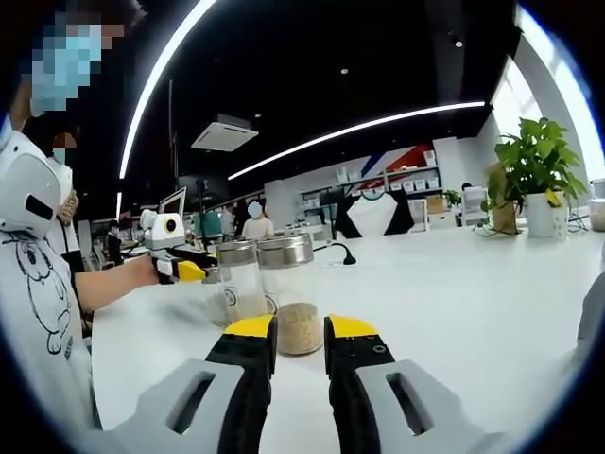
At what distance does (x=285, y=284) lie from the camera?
17.5cm

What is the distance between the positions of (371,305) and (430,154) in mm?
5327

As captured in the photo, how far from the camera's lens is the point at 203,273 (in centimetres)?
25.2

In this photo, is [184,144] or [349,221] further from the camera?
[184,144]

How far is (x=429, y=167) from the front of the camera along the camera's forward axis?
13.350 ft

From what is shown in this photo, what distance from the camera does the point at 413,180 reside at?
437.0 centimetres

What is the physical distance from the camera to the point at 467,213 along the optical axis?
2004 mm

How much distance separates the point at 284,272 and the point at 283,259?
12mm

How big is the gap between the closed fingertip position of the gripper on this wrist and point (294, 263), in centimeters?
5.5

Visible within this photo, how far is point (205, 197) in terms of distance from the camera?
202.4cm

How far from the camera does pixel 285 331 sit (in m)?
0.175

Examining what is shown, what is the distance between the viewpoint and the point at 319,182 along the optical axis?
18.213 ft

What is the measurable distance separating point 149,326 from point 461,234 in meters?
1.024

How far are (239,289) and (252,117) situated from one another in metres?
3.545

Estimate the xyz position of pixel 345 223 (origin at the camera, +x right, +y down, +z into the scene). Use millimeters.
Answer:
(280, -19, 1228)

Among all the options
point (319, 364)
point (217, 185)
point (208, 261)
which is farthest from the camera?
point (217, 185)

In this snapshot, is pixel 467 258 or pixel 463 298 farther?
pixel 467 258

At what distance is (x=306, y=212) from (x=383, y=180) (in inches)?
91.07

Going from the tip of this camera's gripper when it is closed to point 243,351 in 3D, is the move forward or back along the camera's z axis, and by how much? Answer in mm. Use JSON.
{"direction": "back", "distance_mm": 56}

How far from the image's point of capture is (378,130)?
4307 mm

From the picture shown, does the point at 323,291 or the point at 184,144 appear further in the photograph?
the point at 184,144

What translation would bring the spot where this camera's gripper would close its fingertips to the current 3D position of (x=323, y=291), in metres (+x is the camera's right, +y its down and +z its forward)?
(0.033, 0.069, 0.239)

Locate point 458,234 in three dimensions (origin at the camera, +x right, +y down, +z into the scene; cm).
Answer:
(66.7, 3.1, 65.2)

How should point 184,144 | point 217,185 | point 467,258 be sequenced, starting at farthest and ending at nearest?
point 184,144
point 217,185
point 467,258

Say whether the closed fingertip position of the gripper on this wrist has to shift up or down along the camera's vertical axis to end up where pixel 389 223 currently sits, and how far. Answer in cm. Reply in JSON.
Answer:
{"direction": "up", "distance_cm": 7.3}

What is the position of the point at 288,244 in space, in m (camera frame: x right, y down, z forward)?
(-0.010, 0.016, 0.174)

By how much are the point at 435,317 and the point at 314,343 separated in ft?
0.497
